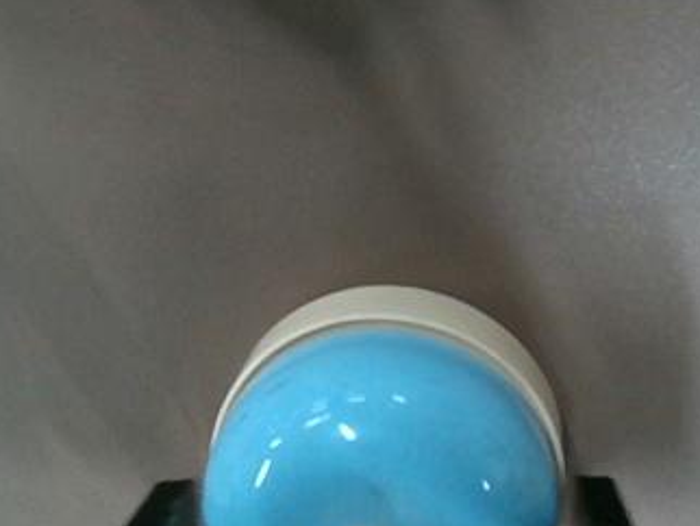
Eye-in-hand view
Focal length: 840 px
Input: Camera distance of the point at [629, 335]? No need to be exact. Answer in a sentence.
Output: The camera is separated from the point at [629, 335] by 15 centimetres.
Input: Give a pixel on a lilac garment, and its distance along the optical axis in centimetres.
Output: I don't see the lilac garment anywhere in the frame.
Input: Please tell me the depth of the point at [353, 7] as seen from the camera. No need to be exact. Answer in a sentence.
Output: The estimated depth of the point at [353, 7] from the camera is 14 centimetres.
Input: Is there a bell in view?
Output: yes
